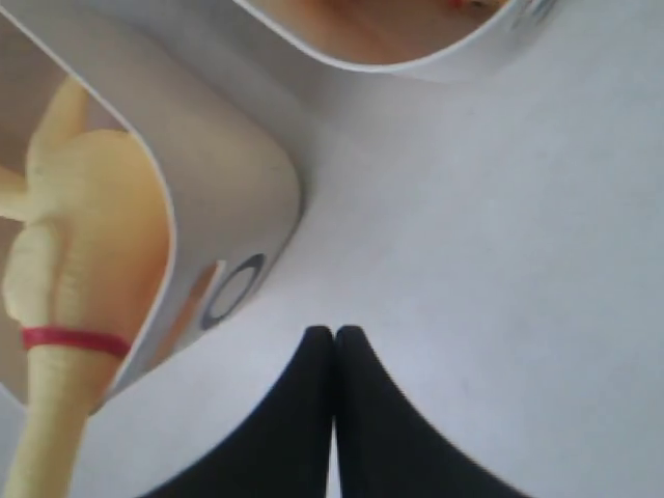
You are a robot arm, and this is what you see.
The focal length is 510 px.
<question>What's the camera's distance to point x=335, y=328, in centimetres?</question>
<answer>About 35.1 cm</answer>
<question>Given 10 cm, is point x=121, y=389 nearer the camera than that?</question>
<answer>No</answer>
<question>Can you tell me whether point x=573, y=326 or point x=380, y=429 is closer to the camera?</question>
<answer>Point x=380, y=429</answer>
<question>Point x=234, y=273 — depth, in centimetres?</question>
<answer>About 29.6 cm</answer>
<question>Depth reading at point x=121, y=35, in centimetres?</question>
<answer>About 31.4 cm</answer>
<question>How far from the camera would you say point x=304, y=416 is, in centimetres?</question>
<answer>About 7.9 cm</answer>
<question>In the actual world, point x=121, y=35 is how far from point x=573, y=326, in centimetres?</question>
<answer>About 31.7 cm</answer>
